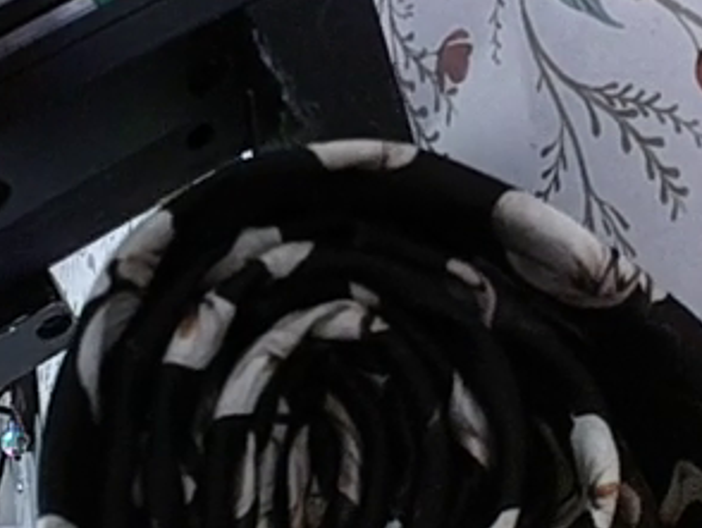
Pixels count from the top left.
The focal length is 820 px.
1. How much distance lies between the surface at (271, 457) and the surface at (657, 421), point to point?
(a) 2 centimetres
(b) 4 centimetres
(b) 4 centimetres
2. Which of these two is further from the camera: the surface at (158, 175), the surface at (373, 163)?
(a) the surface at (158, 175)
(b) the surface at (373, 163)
(a) the surface at (158, 175)
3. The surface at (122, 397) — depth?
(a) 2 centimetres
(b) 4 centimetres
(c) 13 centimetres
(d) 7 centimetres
(d) 7 centimetres
